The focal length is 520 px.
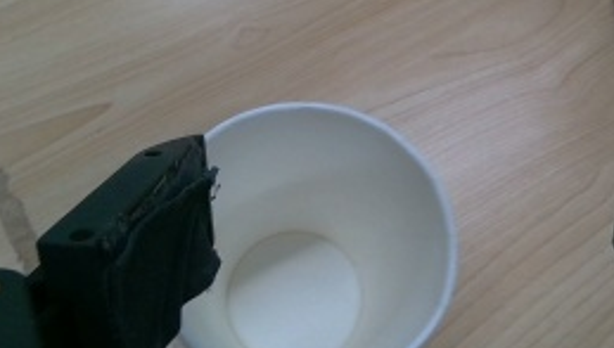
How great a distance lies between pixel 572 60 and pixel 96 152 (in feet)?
0.803

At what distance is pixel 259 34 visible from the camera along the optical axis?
261 mm

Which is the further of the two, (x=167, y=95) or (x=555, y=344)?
(x=167, y=95)

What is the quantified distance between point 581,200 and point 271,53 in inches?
6.57

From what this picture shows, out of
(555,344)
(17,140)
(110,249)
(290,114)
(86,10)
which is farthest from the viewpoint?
(86,10)

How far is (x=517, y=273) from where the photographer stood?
21.8 cm

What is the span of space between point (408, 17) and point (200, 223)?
0.706 ft

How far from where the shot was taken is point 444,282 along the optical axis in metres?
0.125

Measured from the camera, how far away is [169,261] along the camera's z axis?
83 millimetres

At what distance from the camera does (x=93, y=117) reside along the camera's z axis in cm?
23.7

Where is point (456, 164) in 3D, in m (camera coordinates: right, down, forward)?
(0.071, -0.004, 0.238)

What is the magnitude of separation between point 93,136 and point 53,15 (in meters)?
0.071

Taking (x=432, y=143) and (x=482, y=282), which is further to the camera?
(x=432, y=143)

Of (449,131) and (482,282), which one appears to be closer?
(482,282)

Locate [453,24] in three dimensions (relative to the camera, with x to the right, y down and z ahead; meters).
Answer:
(0.081, -0.082, 0.273)

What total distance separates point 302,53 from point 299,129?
0.398 ft

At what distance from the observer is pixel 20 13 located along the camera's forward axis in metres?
0.258

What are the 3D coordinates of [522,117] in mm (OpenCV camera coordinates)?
(110, -29, 251)

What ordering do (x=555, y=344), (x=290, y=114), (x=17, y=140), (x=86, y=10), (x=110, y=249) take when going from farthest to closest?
(x=86, y=10)
(x=17, y=140)
(x=555, y=344)
(x=290, y=114)
(x=110, y=249)

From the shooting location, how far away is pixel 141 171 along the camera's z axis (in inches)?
3.35

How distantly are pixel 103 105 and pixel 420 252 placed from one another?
16.6 centimetres

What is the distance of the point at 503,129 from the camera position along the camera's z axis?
24.7 cm

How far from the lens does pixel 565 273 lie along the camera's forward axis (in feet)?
0.717
